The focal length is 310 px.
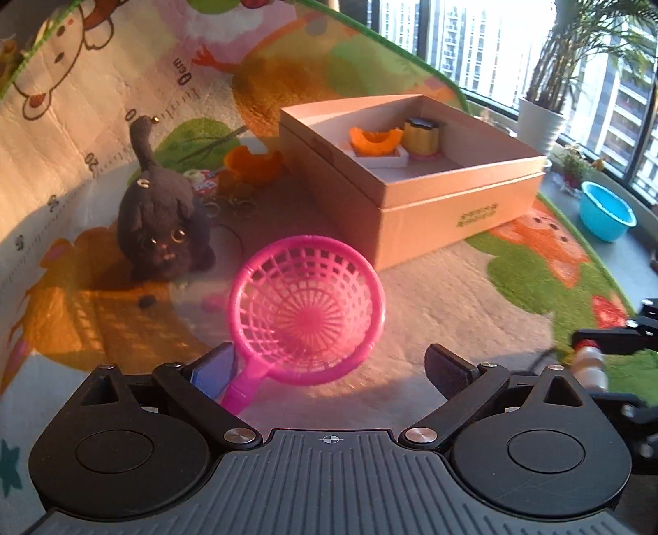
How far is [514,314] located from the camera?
0.19 m

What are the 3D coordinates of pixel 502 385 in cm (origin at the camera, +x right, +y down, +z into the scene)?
(5.3, 3.5, 7.9)

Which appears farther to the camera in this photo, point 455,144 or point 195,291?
point 455,144

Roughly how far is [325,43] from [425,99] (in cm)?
16.8

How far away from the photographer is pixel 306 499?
0.142 feet

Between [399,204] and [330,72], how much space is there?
0.32 metres

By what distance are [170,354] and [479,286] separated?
0.22 m

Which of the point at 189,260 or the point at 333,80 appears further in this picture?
the point at 333,80

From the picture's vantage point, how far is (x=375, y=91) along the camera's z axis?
0.40m

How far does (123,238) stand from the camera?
17.3 centimetres

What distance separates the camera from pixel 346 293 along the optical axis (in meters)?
0.15

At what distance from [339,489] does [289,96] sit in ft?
1.49

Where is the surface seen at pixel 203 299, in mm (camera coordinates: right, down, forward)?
(-86, 19, 199)

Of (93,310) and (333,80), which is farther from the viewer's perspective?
(333,80)

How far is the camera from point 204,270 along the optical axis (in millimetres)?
218

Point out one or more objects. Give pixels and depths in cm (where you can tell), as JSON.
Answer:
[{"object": "pink mesh strainer", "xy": [306, 307]}, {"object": "open cardboard box", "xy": [452, 206], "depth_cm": 20.2}, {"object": "blue basin", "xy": [607, 212]}, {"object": "black plush cat", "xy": [165, 222], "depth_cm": 17.4}, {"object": "white plant pot", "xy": [539, 124], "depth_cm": 129.7}]

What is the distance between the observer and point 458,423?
0.06 meters

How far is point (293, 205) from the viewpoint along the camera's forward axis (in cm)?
27.4
